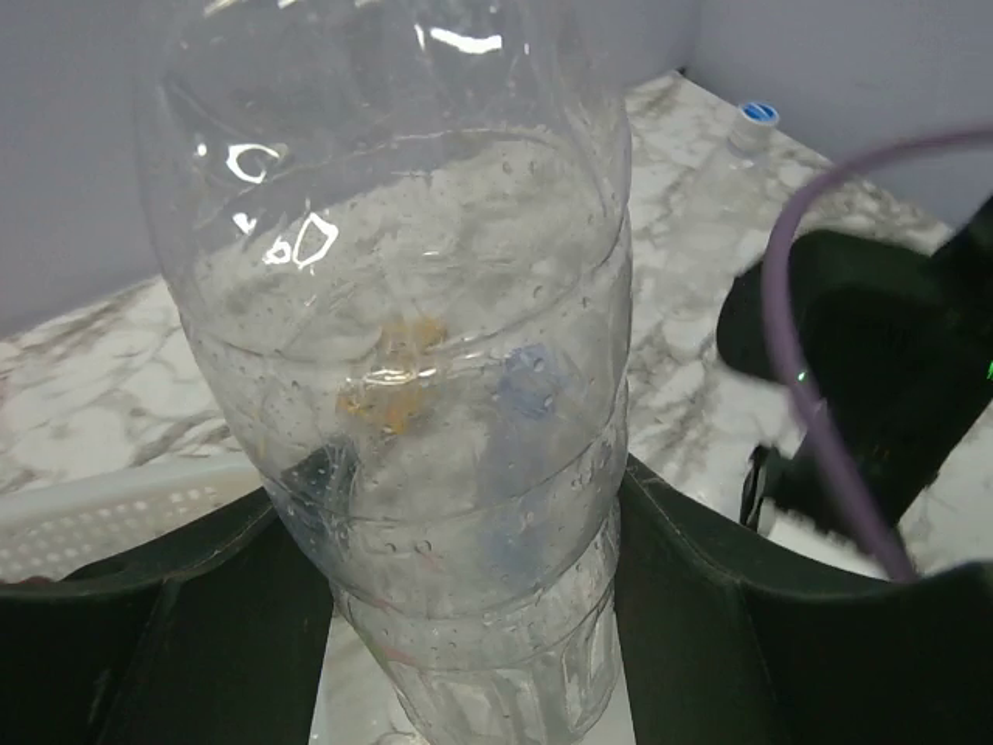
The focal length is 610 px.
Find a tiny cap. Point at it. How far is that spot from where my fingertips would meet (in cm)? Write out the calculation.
Where the fingertips would meet: pixel (474, 456), depth ≈ 14.9 cm
Tiny cap: pixel (756, 120), depth ≈ 45.0 cm
Forward = object depth - fingertip depth = 45.0 - 14.9 = 30.1 cm
Right of the fingertips ≈ 19.8 cm
Down from the fingertips ≈ -21.3 cm
Total distance = √(forward² + right² + down²) = √(30.1² + 19.8² + (-21.3)²) = 41.9 cm
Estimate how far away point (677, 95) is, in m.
0.884
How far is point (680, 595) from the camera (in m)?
0.081
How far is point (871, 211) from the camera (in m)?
0.733
